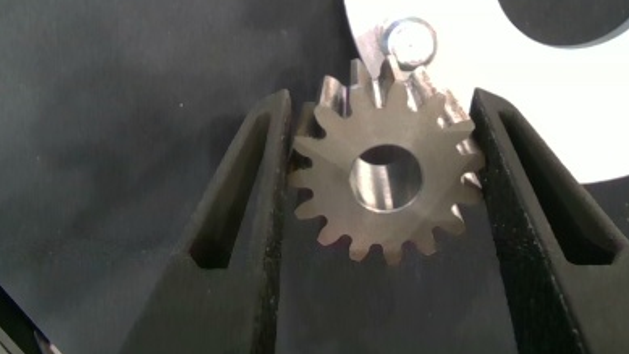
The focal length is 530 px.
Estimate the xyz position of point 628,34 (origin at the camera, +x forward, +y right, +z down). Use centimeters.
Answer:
(15.0, 9.4, -4.2)

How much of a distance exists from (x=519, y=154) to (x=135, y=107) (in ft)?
0.43

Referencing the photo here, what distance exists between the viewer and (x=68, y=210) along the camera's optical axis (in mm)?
200

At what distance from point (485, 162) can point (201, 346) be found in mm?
66

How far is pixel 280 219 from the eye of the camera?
0.09 meters

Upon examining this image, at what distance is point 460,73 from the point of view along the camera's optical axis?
159 millimetres

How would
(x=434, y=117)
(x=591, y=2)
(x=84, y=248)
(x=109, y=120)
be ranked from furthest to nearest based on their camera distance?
(x=84, y=248) → (x=109, y=120) → (x=591, y=2) → (x=434, y=117)

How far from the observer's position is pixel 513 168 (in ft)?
0.30

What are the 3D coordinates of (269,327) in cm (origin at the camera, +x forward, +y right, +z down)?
(8.1, -0.7, 2.2)

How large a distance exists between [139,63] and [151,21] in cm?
1.5

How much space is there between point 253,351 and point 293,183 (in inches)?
1.87

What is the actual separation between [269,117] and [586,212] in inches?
2.35

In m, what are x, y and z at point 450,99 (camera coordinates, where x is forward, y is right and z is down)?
(0.110, 0.029, -0.017)

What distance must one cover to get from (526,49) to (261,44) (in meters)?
0.08

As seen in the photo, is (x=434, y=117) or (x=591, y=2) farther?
(x=591, y=2)

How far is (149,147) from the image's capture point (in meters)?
0.19

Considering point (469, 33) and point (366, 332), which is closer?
point (469, 33)

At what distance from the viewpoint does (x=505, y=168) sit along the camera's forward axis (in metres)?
0.09

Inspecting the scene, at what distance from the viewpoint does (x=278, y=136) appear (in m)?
0.10

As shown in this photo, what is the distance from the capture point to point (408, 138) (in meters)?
0.10

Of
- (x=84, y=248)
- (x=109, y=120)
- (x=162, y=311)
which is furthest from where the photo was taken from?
(x=84, y=248)

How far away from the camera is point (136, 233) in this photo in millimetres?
200
